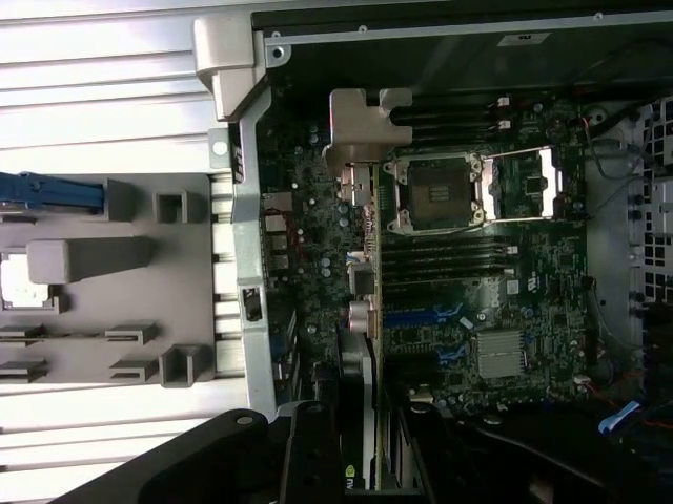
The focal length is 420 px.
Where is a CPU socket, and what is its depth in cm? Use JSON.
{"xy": [437, 189], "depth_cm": 38.9}
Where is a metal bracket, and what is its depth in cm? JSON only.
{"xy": [227, 47], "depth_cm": 23.4}
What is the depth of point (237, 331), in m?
0.417
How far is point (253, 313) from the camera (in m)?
0.244
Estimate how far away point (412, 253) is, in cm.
39.3
